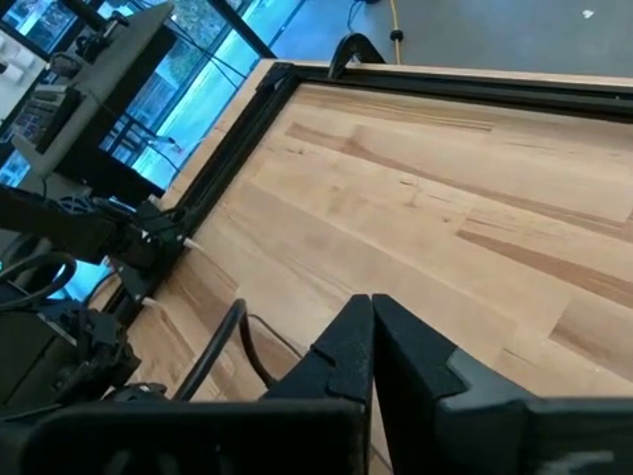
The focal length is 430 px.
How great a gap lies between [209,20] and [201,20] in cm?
5.2

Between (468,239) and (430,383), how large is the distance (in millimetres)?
334

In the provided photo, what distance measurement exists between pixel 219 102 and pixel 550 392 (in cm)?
306.8

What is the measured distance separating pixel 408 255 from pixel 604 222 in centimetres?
16.2

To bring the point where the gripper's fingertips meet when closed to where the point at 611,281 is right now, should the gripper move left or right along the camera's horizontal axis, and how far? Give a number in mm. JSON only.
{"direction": "right", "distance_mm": 190}

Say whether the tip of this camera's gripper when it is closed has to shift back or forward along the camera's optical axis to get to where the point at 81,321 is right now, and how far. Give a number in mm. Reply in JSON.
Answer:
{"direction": "forward", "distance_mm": 177}

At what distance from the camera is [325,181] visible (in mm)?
538

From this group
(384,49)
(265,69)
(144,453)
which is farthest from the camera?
(384,49)

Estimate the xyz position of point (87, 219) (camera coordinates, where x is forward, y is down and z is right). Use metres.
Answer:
(0.555, -0.023, -0.290)

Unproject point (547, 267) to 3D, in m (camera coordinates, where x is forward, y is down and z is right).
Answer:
(0.319, 0.023, 0.177)

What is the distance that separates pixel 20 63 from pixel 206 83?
1149mm

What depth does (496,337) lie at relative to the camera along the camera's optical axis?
0.32 metres

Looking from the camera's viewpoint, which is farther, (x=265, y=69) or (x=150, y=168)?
(x=150, y=168)

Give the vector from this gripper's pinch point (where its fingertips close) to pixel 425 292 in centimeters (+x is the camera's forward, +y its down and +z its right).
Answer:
(26.7, 3.0, 8.1)

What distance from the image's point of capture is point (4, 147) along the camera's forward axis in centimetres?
263.1

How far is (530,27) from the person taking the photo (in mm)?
1620

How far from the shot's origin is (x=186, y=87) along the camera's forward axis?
3.22 meters

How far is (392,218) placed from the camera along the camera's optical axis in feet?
1.44

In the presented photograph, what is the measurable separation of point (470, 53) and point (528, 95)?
1569 mm

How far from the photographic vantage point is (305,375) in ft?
0.21

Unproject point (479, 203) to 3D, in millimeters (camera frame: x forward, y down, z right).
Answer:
(384, -31, 149)

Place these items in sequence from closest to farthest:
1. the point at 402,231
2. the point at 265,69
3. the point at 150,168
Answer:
1. the point at 402,231
2. the point at 265,69
3. the point at 150,168

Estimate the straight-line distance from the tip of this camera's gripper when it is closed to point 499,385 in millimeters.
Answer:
49

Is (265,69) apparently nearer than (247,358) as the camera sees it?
No

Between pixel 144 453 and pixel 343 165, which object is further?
pixel 343 165

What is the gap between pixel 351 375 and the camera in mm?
65

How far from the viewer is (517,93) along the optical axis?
39.9 cm
